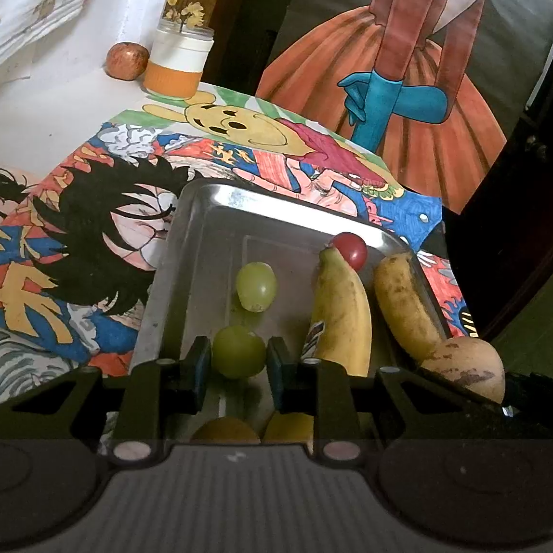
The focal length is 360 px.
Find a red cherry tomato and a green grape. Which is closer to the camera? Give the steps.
Red cherry tomato: at (349, 245), depth ≈ 24.6 cm
Green grape: at (237, 349), depth ≈ 14.7 cm
Compare the depths: 14.7 < 24.6
Answer: green grape
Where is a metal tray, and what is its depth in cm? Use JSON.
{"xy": [227, 225], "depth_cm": 26.0}
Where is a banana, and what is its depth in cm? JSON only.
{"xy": [342, 332], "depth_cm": 16.8}
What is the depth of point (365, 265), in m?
0.275
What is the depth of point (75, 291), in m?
0.171
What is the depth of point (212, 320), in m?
0.189
